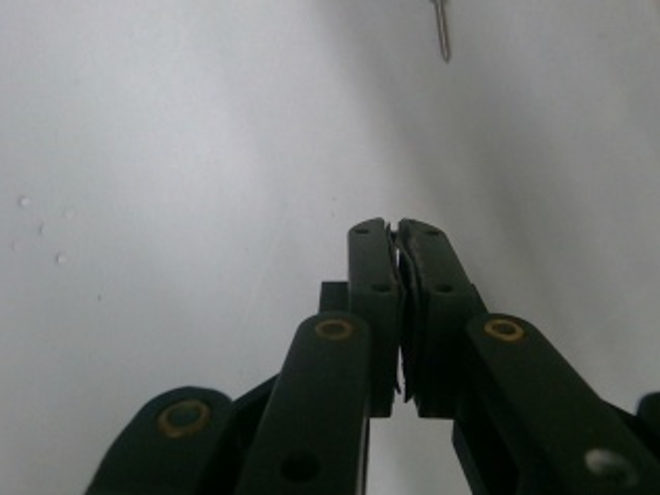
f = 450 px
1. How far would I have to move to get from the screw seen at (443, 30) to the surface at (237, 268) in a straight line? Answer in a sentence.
The real-world distance between the screw seen at (443, 30) and the surface at (237, 268) is approximately 10.9 cm.
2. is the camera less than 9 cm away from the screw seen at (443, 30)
No
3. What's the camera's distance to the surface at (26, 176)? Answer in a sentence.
The photo places the surface at (26, 176) at a depth of 15.3 cm.
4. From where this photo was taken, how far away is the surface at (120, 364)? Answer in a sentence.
Seen from the camera, the surface at (120, 364) lies at a depth of 15.0 cm.
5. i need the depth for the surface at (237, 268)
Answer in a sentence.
Along the camera's viewing axis, the surface at (237, 268) is 15.2 cm out.
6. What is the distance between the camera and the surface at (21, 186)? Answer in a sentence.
The surface at (21, 186) has a depth from the camera of 15.2 cm.
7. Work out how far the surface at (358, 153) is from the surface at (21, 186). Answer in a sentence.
The real-world distance between the surface at (358, 153) and the surface at (21, 186) is approximately 11.1 cm.
